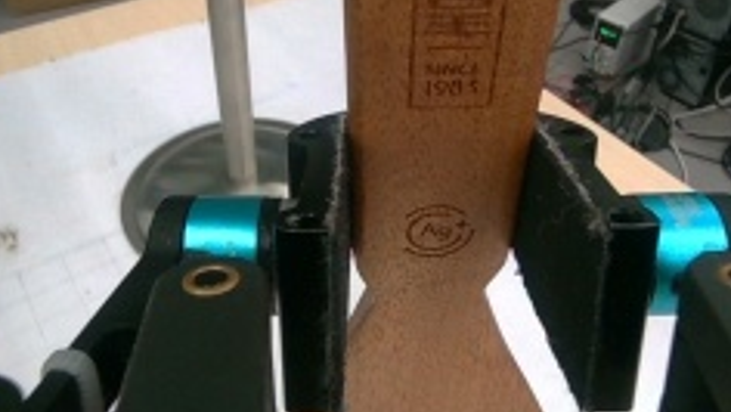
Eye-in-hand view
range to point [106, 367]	0.070 m
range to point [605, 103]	1.576 m
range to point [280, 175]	0.426 m
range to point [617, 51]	1.602 m
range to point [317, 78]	0.522 m
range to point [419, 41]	0.081 m
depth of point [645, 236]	0.072 m
